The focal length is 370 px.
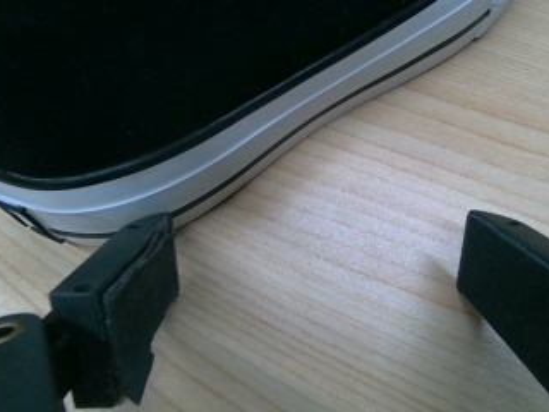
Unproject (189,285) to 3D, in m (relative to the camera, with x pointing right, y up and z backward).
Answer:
(-0.023, -0.022, -0.104)

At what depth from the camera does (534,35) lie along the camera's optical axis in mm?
153

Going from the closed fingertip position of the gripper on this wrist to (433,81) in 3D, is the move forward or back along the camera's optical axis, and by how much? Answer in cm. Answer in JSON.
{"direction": "forward", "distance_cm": 2.8}

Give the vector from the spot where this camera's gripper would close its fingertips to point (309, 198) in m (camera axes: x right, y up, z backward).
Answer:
(-0.002, 0.009, -0.004)

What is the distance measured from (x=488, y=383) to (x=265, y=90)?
93 millimetres

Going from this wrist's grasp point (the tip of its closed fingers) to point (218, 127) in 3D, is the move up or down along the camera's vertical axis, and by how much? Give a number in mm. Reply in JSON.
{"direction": "up", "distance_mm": 26}

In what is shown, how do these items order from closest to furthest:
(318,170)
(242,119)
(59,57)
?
(59,57), (242,119), (318,170)

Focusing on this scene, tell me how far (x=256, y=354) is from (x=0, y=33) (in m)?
0.083

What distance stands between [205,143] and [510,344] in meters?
0.079

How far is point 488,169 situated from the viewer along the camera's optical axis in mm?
120

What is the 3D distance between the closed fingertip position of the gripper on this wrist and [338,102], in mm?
42

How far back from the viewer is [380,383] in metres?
0.091

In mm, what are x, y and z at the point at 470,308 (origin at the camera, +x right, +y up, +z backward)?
(53, -28, -99)

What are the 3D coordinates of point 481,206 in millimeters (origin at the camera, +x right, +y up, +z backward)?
(64, 0, -114)

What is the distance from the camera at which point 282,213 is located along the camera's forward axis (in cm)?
11.4

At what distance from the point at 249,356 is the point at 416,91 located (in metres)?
0.109

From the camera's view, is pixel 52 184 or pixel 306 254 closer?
pixel 52 184

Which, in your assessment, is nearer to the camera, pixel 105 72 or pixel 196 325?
pixel 105 72

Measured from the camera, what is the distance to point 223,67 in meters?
0.086

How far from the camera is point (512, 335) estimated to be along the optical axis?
7.1cm

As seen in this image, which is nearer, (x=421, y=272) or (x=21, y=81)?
(x=21, y=81)

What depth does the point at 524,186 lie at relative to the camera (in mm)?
117

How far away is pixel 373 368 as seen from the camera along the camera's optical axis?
0.092m

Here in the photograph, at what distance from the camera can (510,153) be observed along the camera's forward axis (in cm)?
12.3

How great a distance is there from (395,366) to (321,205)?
49 mm

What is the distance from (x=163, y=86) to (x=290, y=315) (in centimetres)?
6.4

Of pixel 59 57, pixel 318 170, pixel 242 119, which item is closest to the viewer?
pixel 59 57
